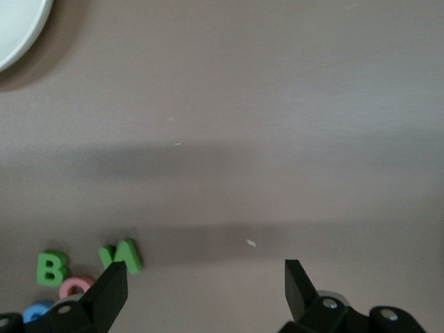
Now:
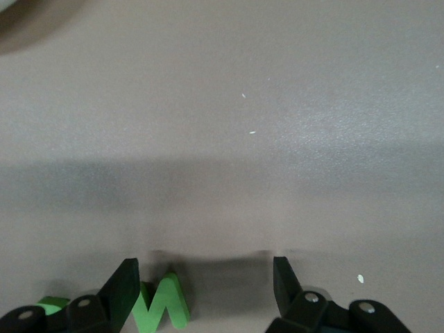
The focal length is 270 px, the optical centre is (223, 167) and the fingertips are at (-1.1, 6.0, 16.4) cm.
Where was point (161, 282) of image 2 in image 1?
[121, 244]
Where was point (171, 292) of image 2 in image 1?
[127, 251]
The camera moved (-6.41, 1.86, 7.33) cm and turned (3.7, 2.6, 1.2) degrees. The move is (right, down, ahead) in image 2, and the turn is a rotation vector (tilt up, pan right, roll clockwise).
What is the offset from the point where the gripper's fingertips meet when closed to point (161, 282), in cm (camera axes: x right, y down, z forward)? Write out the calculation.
In image 1: (121, 244)
Lens distortion: small
Corrected for the turn = (121, 244) rotated by (-3.7, -2.6, -1.2) degrees = (106, 267)
Disparity in x = 106 - 161 = -55 px
Pixels from centre = 106 - 223 = -117 px
Depth = (focal length * move right - pixels from centre * move ahead) / disparity = (270 * (-6.41) - (-117) * 7.33) / (-55) = (-1730.7 - (-857.61)) / (-55) = -873.09 / (-55) = 15.9 cm
Right of the camera = (x - centre x) * depth / focal length = (161 - 223) * 15.9 / 270 = -3.7 cm
Down from the camera = (y - centre y) * depth / focal length = (282 - 167) * 15.9 / 270 = 6.8 cm
Offset = (right, down, depth) - fingertips = (-3.7, 6.8, 15.9) - (-1.1, 6.0, 16.4) = (-2.6, 0.8, -0.5) cm
If I closed now, would that point be between the fingertips? maybe
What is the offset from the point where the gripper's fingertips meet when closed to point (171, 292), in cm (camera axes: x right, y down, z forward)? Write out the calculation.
In image 1: (127, 251)
Lens distortion: small
Corrected for the turn = (127, 251) rotated by (-3.7, -2.6, -1.2) degrees = (113, 274)
Disparity in x = 113 - 171 = -58 px
Pixels from centre = 113 - 223 = -110 px
Depth = (focal length * move right - pixels from centre * move ahead) / disparity = (270 * (-6.41) - (-110) * 7.33) / (-58) = (-1730.7 - (-806.3)) / (-58) = -924.4 / (-58) = 15.9 cm
Right of the camera = (x - centre x) * depth / focal length = (171 - 223) * 15.9 / 270 = -3.1 cm
Down from the camera = (y - centre y) * depth / focal length = (292 - 167) * 15.9 / 270 = 7.4 cm
Offset = (right, down, depth) - fingertips = (-3.1, 7.4, 15.9) - (-1.1, 6.0, 16.4) = (-2.0, 1.4, -0.5) cm
If I closed now, would that point be between the fingertips? maybe
